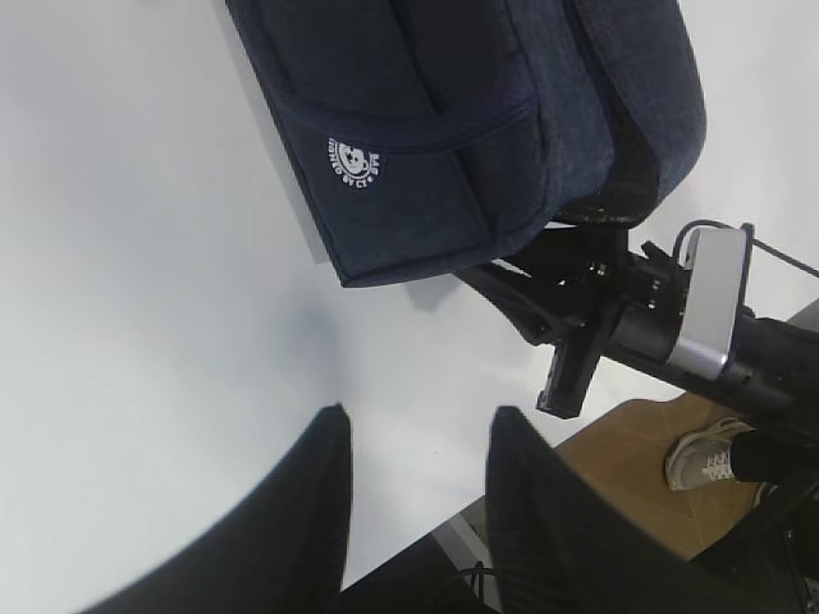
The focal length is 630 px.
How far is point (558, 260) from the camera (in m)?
0.312
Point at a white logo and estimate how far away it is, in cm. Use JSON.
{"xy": [356, 166], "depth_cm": 31.8}
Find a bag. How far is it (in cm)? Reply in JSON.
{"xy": [448, 127], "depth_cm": 25.8}
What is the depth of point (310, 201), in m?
0.375
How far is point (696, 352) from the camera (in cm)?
29.6
